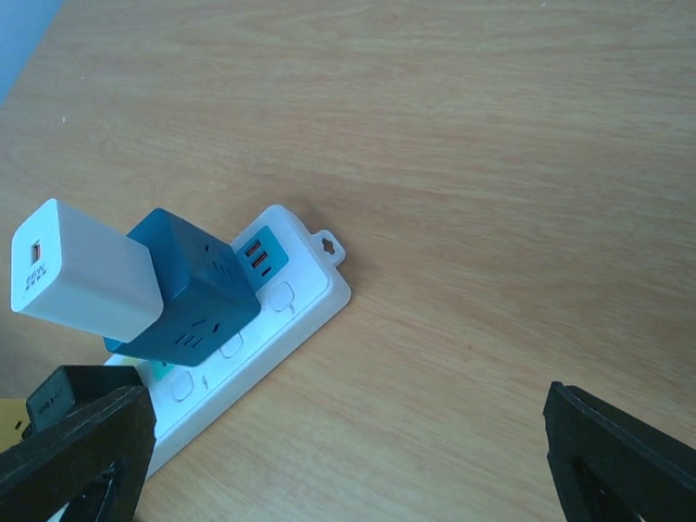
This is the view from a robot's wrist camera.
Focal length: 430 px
Find the distance between the strip at (278, 309) and the camera. Round it.
=> 0.24 metres.
Relative to the camera, is the charger at (81, 272) farther off than the blue cube at (186, 288)? Write 1 for yes and 0 for no.
=> 0
Compute the depth of point (659, 305) in camera coordinates. Round it.
=> 0.19 metres.
Can you tell if point (58, 474) is more than 0.04 metres away from the camera? Write 1 for yes and 0 for no.
=> 1
Quick sanity check: point (17, 298) more than 0.1 metres out from the camera? Write 1 for yes and 0 for no.
=> 1
